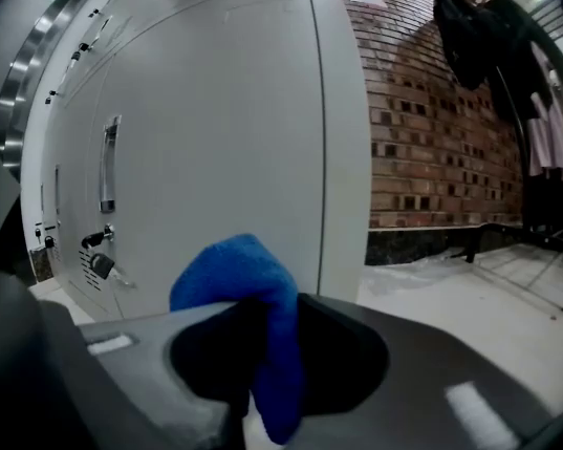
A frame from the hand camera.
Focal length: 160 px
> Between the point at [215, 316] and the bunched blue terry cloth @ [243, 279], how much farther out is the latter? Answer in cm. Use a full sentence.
Depth-wise, the bunched blue terry cloth @ [243, 279] exceeds the point at [215, 316] by 2.1 cm.
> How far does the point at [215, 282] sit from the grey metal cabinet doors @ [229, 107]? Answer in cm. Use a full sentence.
Taking depth into account, the grey metal cabinet doors @ [229, 107] and the point at [215, 282] are 11.6 cm apart.
